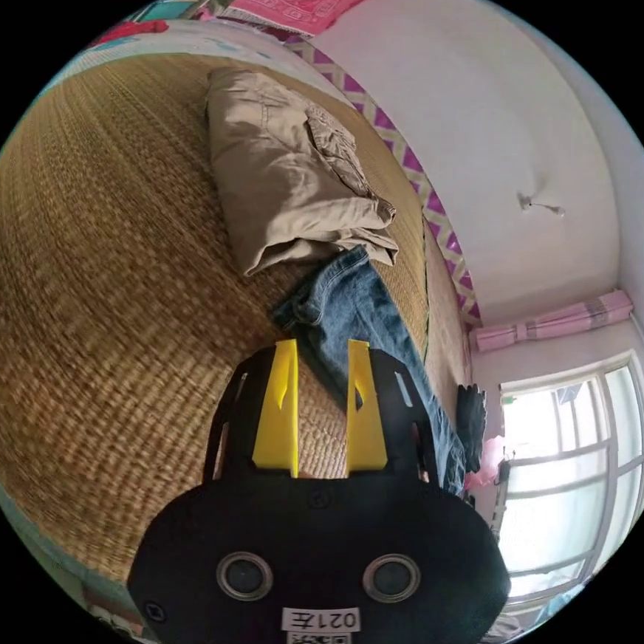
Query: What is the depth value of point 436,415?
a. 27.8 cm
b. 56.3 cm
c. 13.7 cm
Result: b
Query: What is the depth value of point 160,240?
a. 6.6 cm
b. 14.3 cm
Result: b
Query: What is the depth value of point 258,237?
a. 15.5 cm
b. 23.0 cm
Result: a
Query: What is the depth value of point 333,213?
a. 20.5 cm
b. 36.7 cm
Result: a
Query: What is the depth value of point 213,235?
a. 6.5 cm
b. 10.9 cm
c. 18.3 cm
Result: c
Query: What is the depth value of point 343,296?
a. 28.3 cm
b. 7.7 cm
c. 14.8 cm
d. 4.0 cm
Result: a
